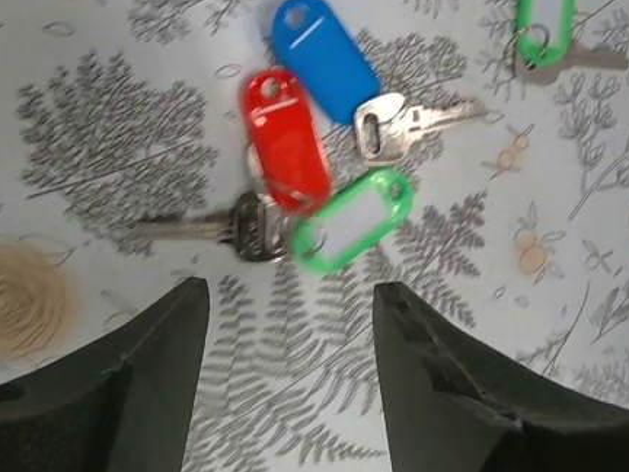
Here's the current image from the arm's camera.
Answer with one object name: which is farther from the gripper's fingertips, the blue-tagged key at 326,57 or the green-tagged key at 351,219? the blue-tagged key
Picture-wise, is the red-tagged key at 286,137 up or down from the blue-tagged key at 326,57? down
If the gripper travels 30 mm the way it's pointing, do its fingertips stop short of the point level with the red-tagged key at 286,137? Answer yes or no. yes
